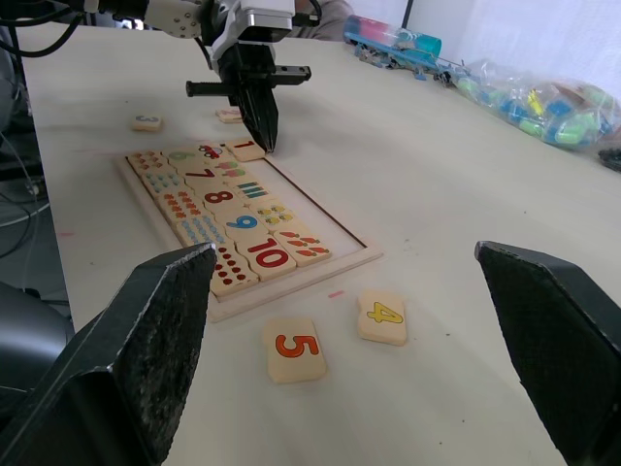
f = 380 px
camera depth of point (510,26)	31.7 inches
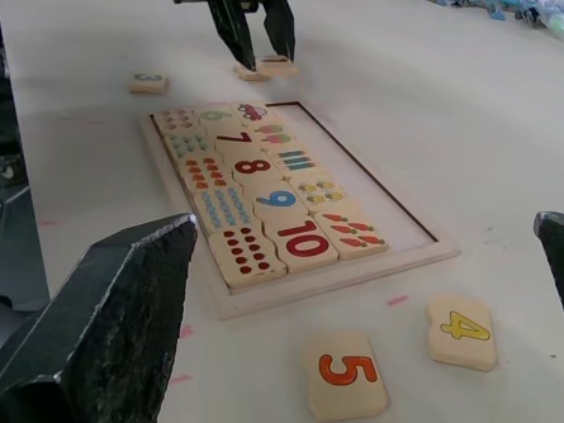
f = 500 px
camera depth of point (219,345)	7.8 inches
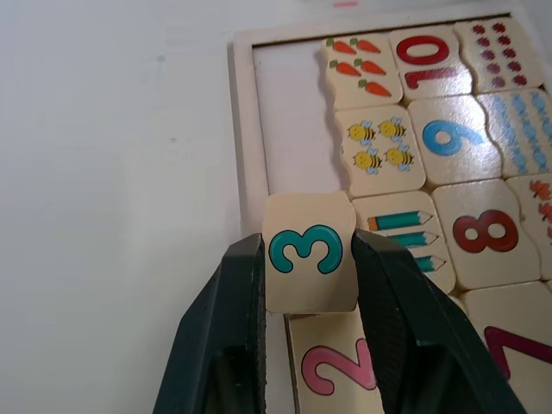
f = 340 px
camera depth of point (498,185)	4.7 inches
